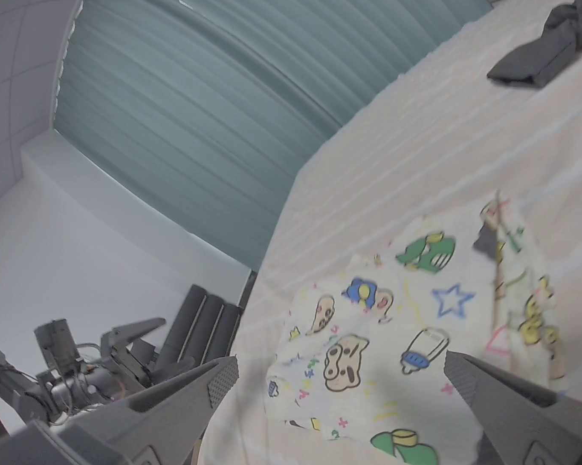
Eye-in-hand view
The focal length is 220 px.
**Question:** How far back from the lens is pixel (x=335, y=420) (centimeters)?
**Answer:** 12.5 cm

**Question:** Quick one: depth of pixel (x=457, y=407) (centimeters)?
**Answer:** 7.4 cm

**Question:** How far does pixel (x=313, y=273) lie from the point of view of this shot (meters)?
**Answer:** 0.413 m

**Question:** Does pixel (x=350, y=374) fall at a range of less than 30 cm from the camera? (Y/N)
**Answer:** Y

